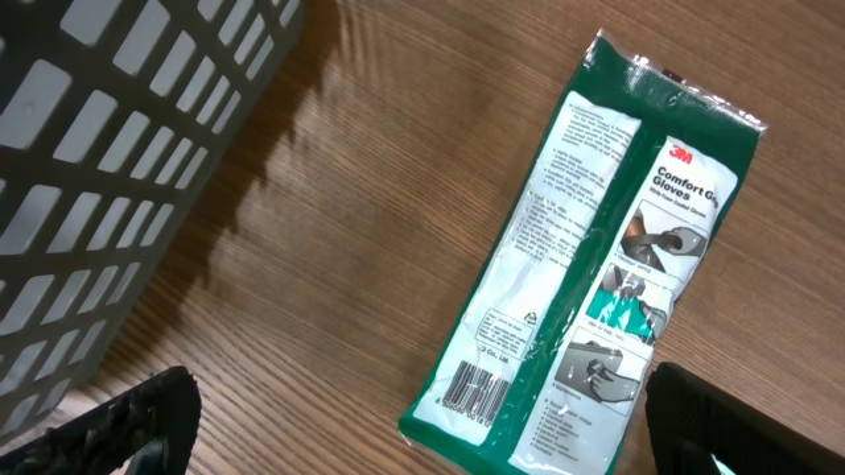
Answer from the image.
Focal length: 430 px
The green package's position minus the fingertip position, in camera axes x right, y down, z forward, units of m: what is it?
(0.062, 0.074, 0.175)
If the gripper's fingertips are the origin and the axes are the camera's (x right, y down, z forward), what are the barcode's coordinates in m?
(0.031, 0.066, 0.172)
